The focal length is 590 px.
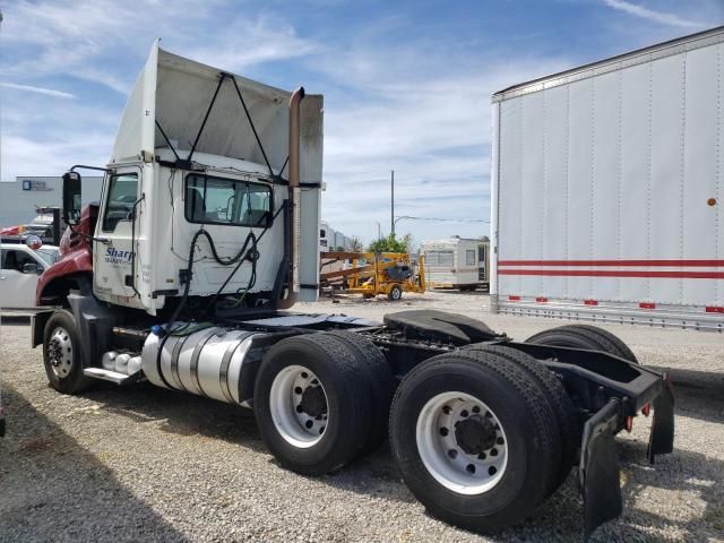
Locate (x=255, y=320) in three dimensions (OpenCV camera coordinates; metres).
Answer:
(-1.14, 0.53, 6.29)

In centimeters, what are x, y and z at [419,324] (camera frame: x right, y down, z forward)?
(46, 43, 476)

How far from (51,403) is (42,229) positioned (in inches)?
580

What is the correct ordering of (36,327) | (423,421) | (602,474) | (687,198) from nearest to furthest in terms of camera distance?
(602,474) < (423,421) < (687,198) < (36,327)

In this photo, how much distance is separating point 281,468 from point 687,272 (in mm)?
4539

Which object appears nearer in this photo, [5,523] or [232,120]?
[5,523]

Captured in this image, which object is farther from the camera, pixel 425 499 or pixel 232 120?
pixel 232 120

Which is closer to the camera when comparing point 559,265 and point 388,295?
point 559,265

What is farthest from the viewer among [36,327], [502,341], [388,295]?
[388,295]

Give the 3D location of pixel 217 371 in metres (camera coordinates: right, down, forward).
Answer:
(-1.25, 0.86, 5.08)

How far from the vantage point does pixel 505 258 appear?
756 cm

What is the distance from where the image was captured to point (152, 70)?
5.57 metres

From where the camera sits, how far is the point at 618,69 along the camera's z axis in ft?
21.3

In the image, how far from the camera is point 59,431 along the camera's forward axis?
5453 mm

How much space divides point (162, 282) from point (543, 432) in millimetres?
4174

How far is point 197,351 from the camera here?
537 cm

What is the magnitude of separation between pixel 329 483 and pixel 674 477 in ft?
8.47

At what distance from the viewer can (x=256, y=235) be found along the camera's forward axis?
6.85 metres

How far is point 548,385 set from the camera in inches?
136

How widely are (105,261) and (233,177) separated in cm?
169

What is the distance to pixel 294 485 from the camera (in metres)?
4.21

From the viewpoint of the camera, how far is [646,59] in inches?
247

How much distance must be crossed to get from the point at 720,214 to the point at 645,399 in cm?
315
